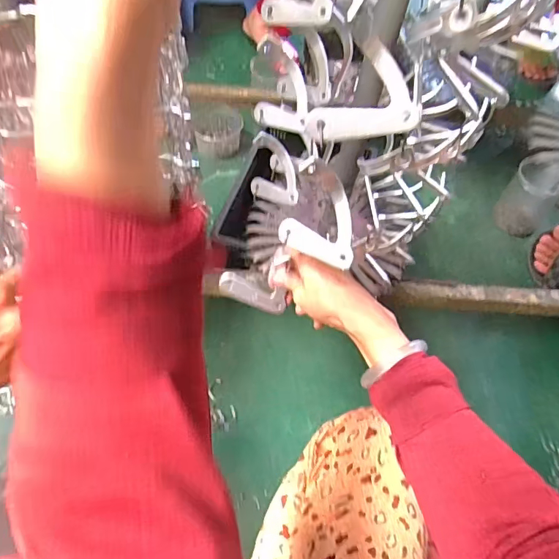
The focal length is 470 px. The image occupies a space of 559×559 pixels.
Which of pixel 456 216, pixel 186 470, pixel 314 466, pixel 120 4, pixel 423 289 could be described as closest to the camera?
pixel 120 4

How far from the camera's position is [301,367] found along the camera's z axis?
0.801 m

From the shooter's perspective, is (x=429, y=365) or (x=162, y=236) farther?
(x=429, y=365)

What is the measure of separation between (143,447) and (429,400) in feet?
0.799

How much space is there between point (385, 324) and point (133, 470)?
264 millimetres

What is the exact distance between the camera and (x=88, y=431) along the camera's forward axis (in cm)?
17.2

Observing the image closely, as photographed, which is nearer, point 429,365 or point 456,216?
point 429,365

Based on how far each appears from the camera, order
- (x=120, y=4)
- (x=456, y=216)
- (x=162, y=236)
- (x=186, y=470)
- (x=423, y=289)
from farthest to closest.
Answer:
(x=456, y=216)
(x=423, y=289)
(x=186, y=470)
(x=162, y=236)
(x=120, y=4)

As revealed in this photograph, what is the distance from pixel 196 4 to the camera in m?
1.345

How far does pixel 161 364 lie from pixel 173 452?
3.7 centimetres

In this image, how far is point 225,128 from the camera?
3.642 ft

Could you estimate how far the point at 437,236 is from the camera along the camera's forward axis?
3.182 ft

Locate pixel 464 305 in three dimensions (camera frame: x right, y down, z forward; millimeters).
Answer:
(286, 40, 724)

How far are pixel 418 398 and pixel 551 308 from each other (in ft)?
1.529

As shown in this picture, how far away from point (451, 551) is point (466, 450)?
7.1 centimetres

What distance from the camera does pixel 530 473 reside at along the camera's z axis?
0.324 m

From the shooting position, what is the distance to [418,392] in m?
0.359

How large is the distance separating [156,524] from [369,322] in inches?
9.99

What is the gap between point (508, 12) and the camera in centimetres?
29.7

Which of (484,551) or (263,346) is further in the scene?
(263,346)

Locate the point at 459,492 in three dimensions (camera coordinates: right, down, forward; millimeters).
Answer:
(126, 149, 329)

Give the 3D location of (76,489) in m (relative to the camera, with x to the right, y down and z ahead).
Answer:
(-0.075, 0.078, 0.174)

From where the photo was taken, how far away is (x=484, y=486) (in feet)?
1.043
